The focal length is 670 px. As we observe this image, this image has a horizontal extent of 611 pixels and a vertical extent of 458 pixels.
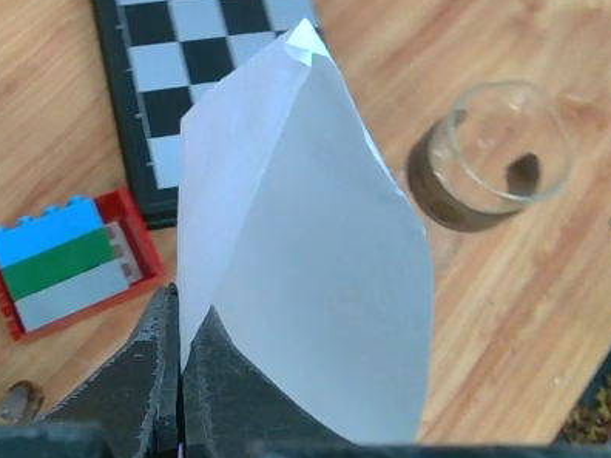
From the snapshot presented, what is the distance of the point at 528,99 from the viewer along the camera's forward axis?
0.416 metres

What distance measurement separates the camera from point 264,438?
7.4 centimetres

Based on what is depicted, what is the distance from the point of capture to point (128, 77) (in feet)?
1.444

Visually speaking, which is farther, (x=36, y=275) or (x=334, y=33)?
(x=334, y=33)

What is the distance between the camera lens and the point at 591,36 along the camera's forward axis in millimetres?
624

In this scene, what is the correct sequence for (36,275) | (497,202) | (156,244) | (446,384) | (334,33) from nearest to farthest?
(36,275), (497,202), (156,244), (446,384), (334,33)

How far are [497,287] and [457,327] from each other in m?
0.046

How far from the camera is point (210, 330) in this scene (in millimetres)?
113

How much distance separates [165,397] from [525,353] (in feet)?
1.484

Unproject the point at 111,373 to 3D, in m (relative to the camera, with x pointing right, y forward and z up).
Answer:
(-0.027, 0.091, -0.021)

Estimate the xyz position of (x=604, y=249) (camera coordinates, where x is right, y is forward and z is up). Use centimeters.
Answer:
(22.2, 55.1, -1.5)

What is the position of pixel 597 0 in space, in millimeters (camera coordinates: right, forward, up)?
(255, 641, 204)

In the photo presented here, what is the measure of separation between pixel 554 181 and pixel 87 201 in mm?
266

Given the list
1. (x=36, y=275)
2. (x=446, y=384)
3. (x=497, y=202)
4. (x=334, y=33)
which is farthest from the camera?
(x=334, y=33)

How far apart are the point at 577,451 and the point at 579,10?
66.6cm

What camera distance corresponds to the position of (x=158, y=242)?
0.445m

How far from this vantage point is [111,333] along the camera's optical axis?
0.418 metres

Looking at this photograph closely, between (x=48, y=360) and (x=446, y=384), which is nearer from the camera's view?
(x=48, y=360)

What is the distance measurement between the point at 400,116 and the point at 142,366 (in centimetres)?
46.6

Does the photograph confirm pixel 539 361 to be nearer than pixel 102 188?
No

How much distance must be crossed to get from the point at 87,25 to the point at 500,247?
13.84 inches

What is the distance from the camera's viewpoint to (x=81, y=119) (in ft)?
1.507

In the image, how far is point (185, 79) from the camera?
45.2 centimetres
